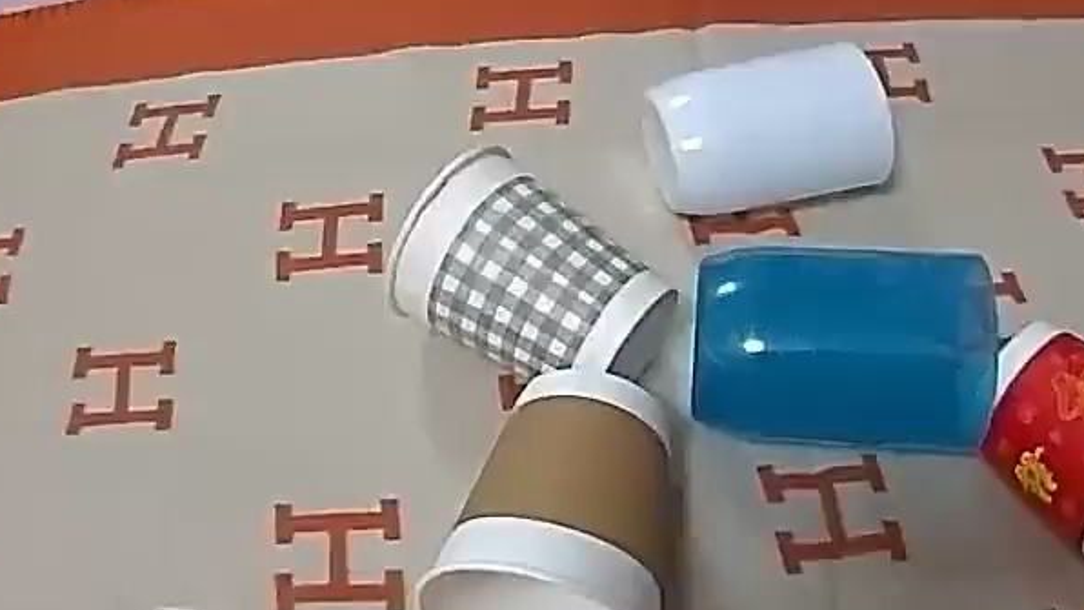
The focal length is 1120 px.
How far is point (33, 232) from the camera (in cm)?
47.1
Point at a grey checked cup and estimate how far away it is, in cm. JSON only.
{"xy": [526, 270], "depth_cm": 38.1}
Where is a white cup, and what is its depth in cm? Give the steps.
Location: (772, 126)
Edges: (649, 153), (891, 110)
Apparent size = √((891 - 649)² + (153 - 110)²) = 246 px
Actual size ≈ 10.1 cm
Distance from the camera = focal length × actual size / apparent size = 1120 × 10.1 / 246 = 46.0 cm
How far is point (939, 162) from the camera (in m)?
0.495
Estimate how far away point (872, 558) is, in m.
0.377
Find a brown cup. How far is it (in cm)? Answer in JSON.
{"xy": [564, 516], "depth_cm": 31.9}
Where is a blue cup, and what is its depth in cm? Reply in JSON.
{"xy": [844, 343], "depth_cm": 37.1}
